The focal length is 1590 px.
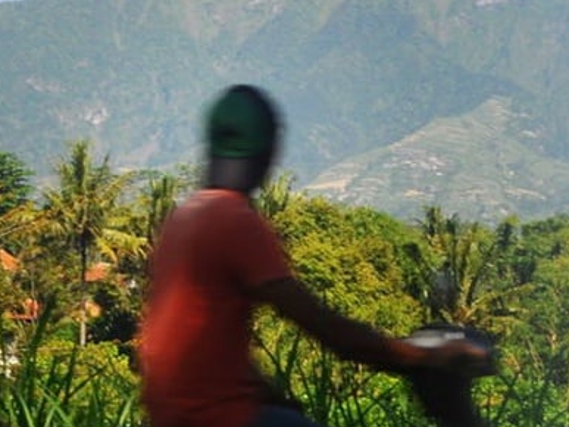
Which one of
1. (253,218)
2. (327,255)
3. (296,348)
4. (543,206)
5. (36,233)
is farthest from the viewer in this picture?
(543,206)

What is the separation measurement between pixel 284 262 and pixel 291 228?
2558 cm

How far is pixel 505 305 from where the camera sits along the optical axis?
68.2ft

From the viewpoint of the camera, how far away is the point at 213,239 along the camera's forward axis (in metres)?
1.59

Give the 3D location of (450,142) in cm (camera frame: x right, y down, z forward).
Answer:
(745, -320, 7088)

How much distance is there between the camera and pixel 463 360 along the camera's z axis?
1636 millimetres

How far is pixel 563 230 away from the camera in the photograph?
97.4ft

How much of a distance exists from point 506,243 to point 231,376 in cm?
1868

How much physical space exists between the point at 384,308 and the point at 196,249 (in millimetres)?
24261

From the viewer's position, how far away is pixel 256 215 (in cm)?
160

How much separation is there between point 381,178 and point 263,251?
59649 millimetres

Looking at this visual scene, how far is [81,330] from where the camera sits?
11986 millimetres

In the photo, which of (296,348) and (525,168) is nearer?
(296,348)

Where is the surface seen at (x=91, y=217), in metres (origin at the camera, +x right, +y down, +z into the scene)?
(-2.98, 0.05, 24.80)

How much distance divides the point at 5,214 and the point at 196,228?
732 inches

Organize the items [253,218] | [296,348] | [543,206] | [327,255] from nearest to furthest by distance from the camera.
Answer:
[253,218] → [296,348] → [327,255] → [543,206]

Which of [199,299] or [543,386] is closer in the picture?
[199,299]

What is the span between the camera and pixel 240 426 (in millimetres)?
1670

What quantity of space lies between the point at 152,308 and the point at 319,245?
84.7 ft

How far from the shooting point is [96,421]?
2985mm

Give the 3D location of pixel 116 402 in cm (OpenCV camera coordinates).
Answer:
(-33, 37, 316)

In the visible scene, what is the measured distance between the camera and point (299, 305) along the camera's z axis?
1589 millimetres
